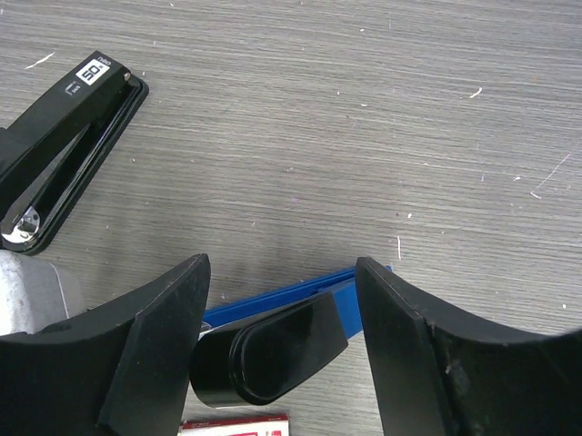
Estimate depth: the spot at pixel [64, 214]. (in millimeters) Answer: 256 mm.
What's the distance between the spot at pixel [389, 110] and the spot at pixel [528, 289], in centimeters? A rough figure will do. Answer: 16 cm.
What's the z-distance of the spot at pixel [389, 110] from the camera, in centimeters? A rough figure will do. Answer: 27 cm.
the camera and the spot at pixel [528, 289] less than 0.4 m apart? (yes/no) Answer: Yes.
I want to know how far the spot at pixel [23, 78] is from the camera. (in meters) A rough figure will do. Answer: 0.28 m.
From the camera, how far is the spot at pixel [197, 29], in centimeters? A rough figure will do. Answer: 28 cm.
